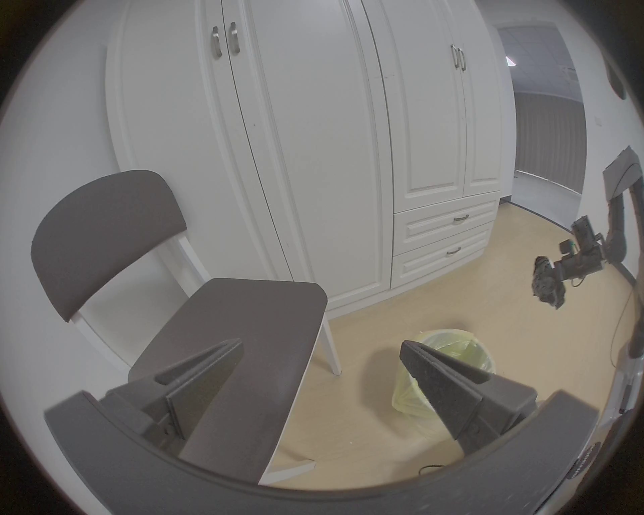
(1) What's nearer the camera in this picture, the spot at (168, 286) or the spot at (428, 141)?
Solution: It's the spot at (428, 141).
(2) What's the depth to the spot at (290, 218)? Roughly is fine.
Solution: The depth is 500 mm.
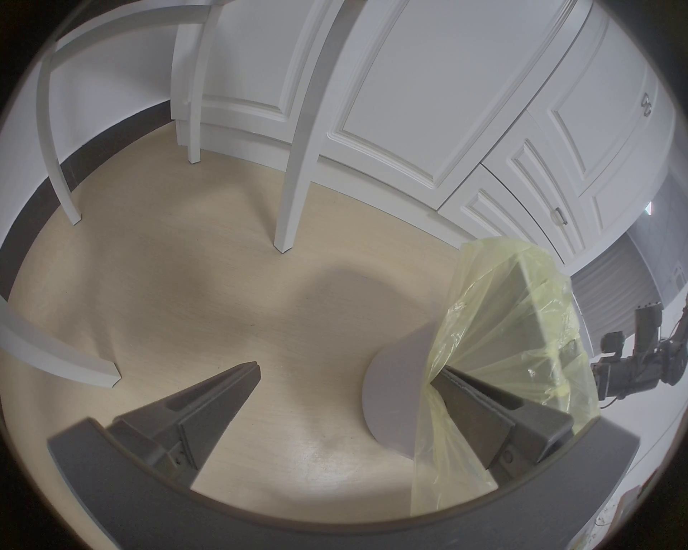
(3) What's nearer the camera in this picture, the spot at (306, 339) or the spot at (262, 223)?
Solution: It's the spot at (306, 339).
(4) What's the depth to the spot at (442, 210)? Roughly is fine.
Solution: The depth is 487 mm.
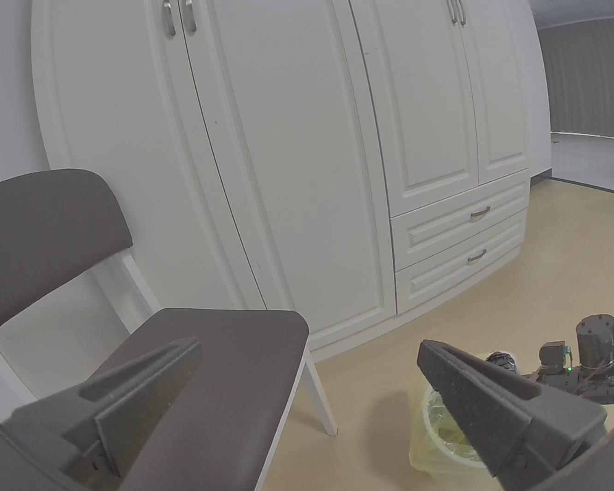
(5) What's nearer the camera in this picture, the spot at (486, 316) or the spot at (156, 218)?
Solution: It's the spot at (156, 218).
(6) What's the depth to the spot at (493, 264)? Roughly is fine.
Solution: The depth is 904 mm.
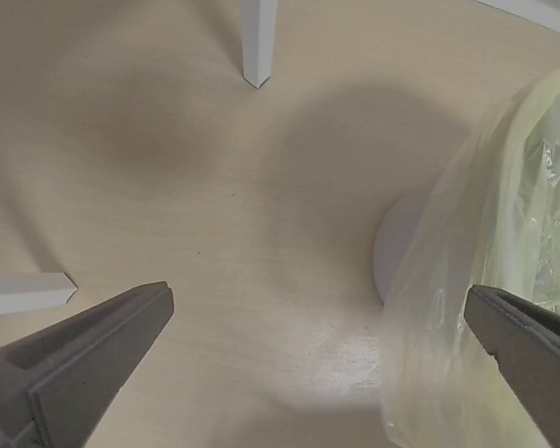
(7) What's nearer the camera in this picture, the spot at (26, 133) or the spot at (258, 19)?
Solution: It's the spot at (258, 19).
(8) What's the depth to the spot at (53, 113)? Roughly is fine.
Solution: The depth is 355 mm.
